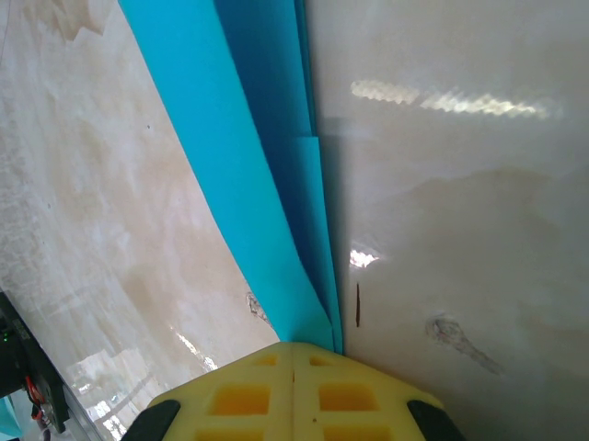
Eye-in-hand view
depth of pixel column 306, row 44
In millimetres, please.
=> Its depth is about 67mm.
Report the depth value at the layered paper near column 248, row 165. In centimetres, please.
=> It's about 8cm away.
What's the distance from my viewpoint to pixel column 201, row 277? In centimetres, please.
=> Approximately 12cm.
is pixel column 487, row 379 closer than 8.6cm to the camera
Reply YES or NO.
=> YES
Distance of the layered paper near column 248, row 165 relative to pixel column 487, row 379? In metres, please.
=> Around 0.06m.
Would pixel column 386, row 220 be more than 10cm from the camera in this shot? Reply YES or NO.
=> NO
